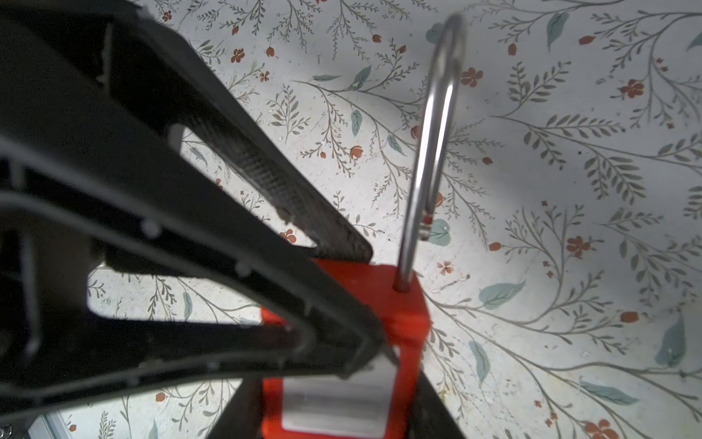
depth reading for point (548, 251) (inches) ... 8.7
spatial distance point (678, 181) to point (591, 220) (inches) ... 2.2
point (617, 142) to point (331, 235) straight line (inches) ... 9.6
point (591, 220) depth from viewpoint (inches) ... 8.6
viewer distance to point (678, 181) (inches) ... 8.3
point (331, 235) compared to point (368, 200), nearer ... point (331, 235)
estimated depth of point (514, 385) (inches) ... 8.4
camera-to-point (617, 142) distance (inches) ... 8.8
